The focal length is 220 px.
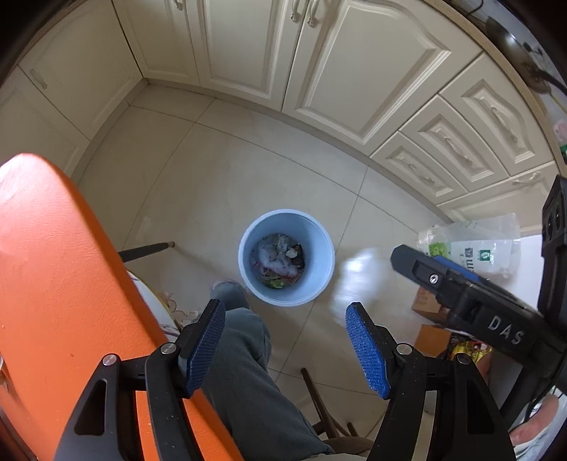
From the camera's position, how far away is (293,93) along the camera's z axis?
572mm

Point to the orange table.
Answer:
[53,283]

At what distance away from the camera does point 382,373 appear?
6.7 cm

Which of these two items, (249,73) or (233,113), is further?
(233,113)

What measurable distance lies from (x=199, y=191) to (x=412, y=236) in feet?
2.912

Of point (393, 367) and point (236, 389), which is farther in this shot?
point (236, 389)

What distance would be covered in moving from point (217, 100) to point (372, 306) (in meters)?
1.083

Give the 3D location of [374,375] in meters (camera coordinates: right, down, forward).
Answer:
(0.037, 0.052, 0.074)

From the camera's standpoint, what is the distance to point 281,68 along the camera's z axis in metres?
0.481

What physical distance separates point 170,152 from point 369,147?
2.475 feet

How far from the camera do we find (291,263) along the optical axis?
0.717 meters

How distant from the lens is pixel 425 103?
38.2 cm

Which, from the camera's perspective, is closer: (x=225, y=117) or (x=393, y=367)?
(x=393, y=367)

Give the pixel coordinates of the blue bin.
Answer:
(327, 244)

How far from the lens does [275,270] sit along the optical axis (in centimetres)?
70.5

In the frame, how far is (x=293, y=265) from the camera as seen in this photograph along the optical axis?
0.718m

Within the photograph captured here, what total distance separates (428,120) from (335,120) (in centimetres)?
31.0

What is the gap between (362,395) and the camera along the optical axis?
74.5 cm

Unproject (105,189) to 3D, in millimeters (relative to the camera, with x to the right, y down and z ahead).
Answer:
(-754, -246, 675)
